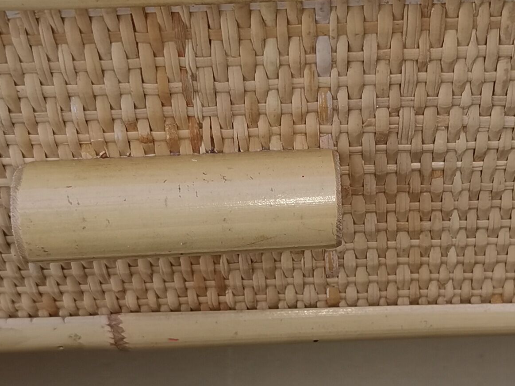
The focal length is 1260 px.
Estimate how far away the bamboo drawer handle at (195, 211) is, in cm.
35.0
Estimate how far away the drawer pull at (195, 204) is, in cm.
35.0
